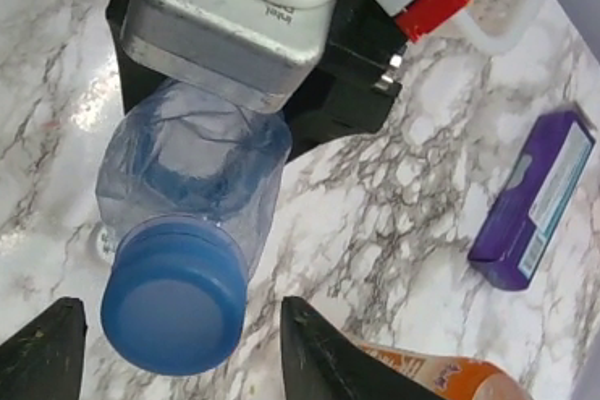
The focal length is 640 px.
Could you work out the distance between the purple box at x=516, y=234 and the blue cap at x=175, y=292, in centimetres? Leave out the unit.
53.7

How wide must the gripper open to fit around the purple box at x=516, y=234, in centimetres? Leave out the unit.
5.7

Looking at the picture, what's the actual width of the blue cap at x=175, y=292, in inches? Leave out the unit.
1.2

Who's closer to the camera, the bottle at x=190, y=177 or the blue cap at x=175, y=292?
blue cap

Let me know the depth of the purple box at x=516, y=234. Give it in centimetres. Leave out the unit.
58.5

